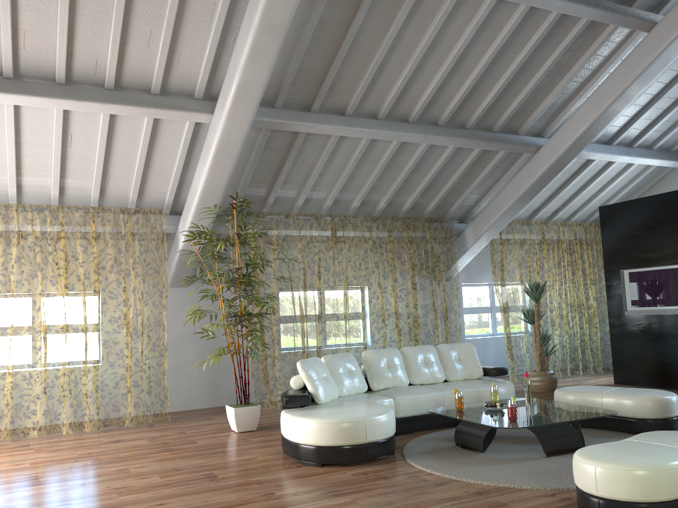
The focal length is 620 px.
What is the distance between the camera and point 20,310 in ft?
44.2

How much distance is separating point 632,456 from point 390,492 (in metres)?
1.53

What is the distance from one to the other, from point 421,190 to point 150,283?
23.6 ft

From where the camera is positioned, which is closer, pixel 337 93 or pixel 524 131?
pixel 337 93

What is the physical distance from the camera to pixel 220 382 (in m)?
8.50

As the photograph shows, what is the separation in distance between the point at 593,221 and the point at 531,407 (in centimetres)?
666

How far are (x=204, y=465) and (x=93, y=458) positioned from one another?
45.9 inches

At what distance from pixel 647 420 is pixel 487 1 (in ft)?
13.7

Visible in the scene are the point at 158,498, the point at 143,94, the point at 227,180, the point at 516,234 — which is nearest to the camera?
the point at 158,498

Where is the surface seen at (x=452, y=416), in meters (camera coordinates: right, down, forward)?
(0.94, 1.34, 5.14)

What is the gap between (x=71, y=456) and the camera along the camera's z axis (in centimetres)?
567

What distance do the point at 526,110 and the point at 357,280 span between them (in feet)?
19.2

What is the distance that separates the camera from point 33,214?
1357 cm

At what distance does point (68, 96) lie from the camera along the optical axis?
18.5 ft

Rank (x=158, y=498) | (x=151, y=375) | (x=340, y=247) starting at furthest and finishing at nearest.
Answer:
(x=340, y=247) > (x=151, y=375) > (x=158, y=498)

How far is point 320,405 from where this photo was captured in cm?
557

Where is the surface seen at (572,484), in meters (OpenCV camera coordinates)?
(1.52, 1.50, 4.05)

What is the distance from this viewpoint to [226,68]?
240 inches

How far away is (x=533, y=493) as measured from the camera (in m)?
3.95

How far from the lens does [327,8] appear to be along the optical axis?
578 cm

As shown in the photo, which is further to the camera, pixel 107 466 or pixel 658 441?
pixel 107 466

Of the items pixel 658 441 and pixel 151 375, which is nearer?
pixel 658 441

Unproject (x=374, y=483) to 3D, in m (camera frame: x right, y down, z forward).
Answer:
(0.25, 1.61, 4.34)
